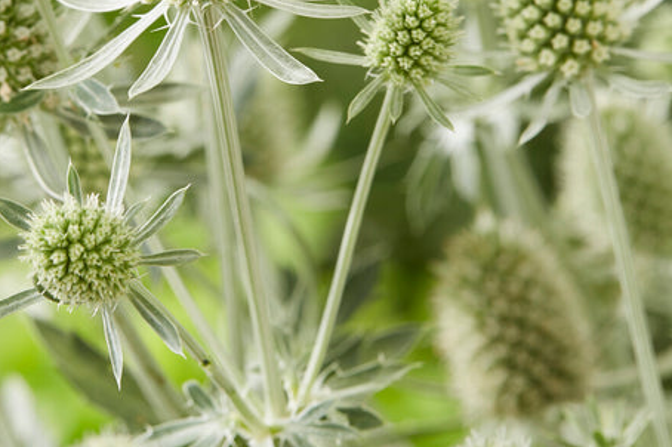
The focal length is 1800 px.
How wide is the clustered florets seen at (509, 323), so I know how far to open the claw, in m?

0.018

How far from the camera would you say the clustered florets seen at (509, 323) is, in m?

0.226

